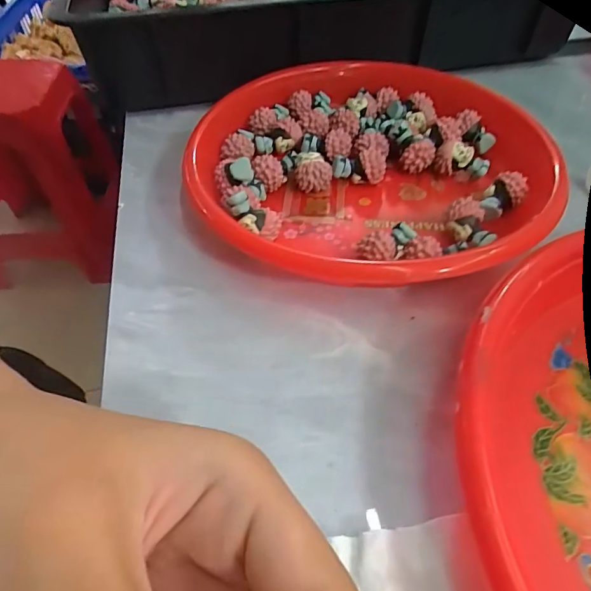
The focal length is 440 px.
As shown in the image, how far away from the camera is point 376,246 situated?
0.652ft

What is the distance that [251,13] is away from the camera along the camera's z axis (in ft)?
0.864

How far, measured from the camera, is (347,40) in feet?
0.929

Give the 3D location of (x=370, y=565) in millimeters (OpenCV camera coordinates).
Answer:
(23, 82, 133)

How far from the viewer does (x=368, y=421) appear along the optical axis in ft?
0.556

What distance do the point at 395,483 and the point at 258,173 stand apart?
6.65 inches

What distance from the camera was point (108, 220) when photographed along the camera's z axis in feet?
4.012

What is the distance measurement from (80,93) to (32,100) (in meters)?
0.261

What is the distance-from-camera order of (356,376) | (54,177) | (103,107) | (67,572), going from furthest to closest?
(103,107) > (54,177) > (356,376) > (67,572)

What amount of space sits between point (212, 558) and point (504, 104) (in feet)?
0.929

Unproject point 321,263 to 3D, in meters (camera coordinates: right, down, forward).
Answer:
(0.011, -0.013, 0.183)

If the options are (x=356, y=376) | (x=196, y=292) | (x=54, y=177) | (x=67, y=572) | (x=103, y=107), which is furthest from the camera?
(x=103, y=107)

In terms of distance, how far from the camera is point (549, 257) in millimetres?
183

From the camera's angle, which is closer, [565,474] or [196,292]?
[565,474]

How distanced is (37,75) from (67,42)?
60.1cm

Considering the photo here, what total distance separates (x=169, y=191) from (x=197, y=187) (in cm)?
4.6

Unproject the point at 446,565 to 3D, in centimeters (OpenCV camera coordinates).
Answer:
(4.6, 8.3, 13.5)

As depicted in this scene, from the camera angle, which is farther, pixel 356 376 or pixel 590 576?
pixel 356 376

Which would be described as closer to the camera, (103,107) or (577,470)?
(577,470)

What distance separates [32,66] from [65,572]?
4.596 ft

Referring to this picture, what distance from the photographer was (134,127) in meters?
0.311

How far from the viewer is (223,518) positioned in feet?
0.317

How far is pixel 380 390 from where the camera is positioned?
177 millimetres
